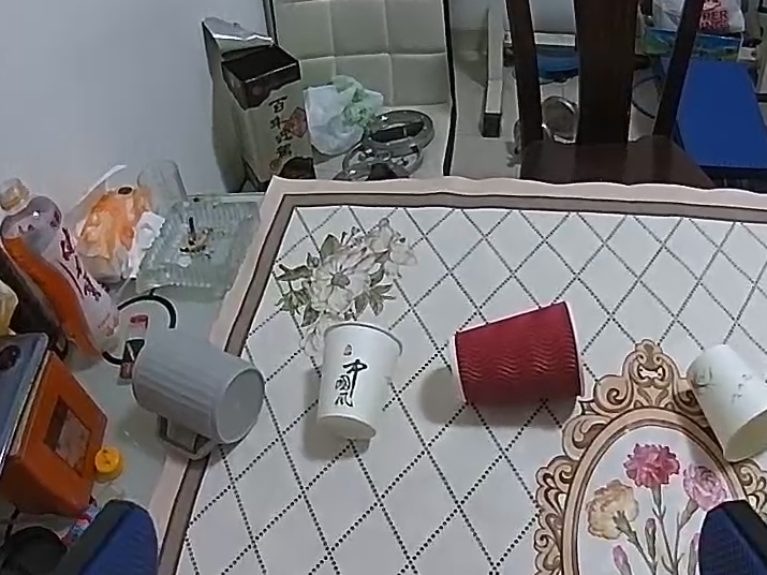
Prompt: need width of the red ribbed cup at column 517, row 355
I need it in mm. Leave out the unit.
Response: 103

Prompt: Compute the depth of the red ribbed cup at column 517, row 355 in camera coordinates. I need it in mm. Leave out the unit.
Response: 552

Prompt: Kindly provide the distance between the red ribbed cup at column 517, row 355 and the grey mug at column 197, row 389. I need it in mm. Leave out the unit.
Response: 277

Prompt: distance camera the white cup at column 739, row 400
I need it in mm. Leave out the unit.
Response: 507

